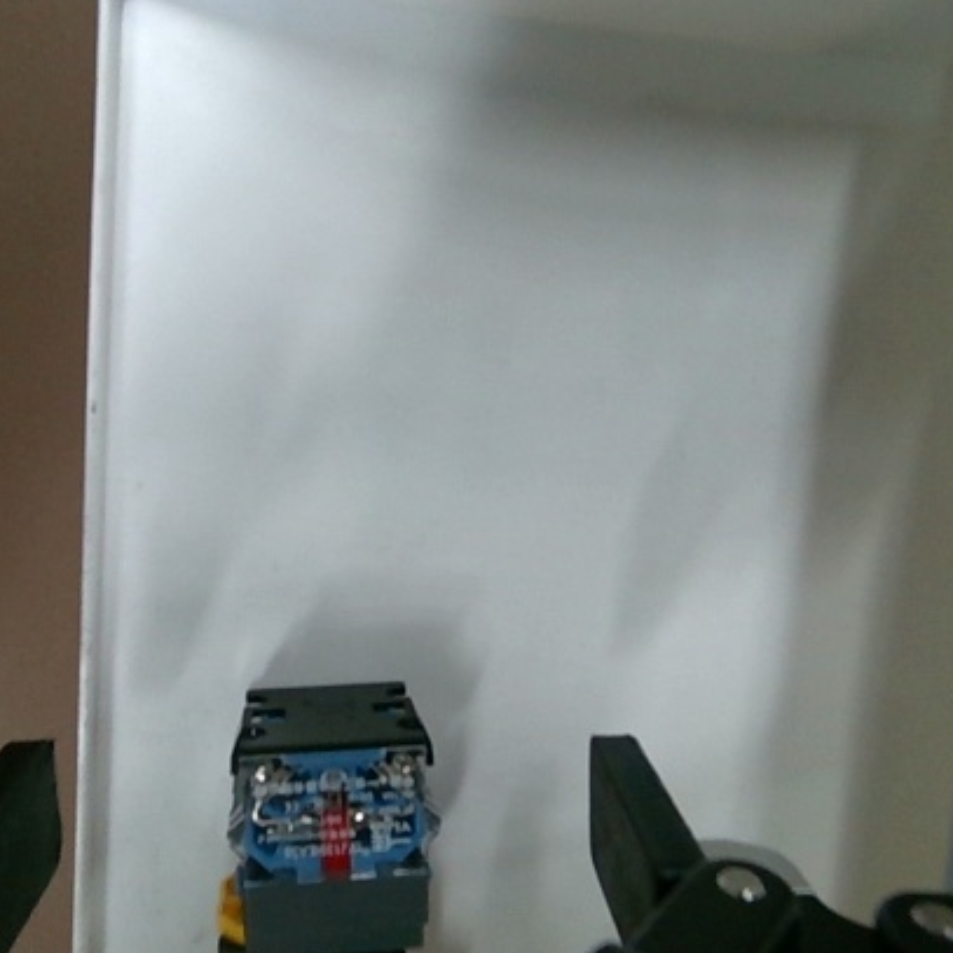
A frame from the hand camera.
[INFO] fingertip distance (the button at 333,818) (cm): 1.2
